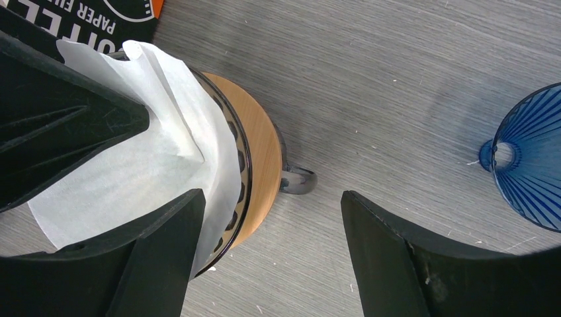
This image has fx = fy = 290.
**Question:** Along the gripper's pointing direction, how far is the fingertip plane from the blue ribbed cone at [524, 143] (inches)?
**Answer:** approx. 3.0 inches

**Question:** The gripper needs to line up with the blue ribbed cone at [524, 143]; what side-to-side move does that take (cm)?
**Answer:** right by 20.4 centimetres

